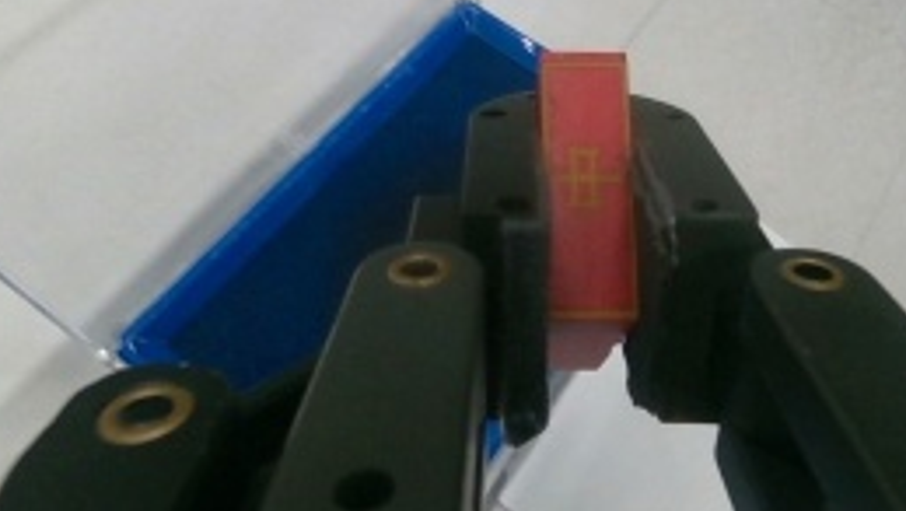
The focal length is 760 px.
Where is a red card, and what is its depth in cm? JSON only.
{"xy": [585, 78], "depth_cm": 10.7}
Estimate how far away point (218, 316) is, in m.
0.17
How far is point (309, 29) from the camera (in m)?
0.23
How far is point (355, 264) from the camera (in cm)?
18.3
